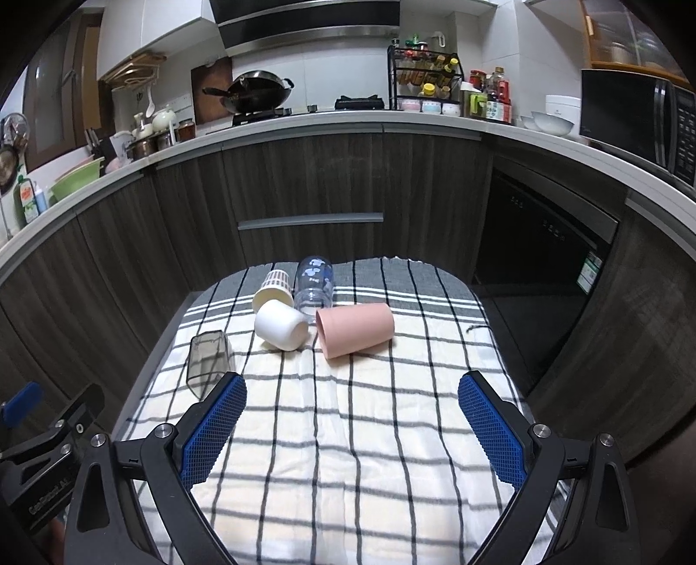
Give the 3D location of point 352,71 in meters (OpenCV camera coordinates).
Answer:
(0.002, -1.158, 1.002)

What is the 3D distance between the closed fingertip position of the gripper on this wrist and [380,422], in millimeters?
215

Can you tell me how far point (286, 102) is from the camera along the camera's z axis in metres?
1.105

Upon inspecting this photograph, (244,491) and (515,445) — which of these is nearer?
(515,445)

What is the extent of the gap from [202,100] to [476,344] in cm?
170.7

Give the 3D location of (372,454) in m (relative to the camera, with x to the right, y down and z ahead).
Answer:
(0.023, 0.179, 0.271)

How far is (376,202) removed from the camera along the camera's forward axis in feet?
3.044

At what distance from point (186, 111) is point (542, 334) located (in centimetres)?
195.0

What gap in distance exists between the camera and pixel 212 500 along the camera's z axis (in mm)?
212

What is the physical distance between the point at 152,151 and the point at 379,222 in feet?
4.555

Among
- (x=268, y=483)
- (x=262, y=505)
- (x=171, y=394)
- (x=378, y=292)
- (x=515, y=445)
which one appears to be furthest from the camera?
(x=378, y=292)

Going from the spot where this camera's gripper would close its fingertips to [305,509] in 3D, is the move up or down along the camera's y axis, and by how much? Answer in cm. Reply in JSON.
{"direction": "down", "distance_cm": 18.7}

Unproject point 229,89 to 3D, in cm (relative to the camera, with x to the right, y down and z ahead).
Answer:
(-48.5, -83.4, 73.9)

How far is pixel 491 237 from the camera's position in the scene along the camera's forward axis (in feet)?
2.840

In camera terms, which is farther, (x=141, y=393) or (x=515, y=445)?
(x=141, y=393)

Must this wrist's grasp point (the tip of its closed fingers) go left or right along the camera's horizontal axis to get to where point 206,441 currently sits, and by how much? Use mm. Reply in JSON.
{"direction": "left", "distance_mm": 50}

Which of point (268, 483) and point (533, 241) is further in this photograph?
point (533, 241)

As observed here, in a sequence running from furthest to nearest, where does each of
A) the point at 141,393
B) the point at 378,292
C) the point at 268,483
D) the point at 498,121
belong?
the point at 141,393 → the point at 498,121 → the point at 378,292 → the point at 268,483

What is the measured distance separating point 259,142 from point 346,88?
0.675 meters

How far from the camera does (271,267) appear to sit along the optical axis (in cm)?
60.1

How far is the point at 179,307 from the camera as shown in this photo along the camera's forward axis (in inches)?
43.61

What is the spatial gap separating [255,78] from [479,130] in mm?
852

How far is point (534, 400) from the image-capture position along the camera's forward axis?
589 mm

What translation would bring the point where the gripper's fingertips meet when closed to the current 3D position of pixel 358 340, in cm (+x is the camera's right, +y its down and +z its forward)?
(0.8, 2.1, 23.7)

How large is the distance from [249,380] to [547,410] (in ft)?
2.303

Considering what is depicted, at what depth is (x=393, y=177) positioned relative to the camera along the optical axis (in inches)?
34.04

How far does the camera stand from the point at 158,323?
3.113ft
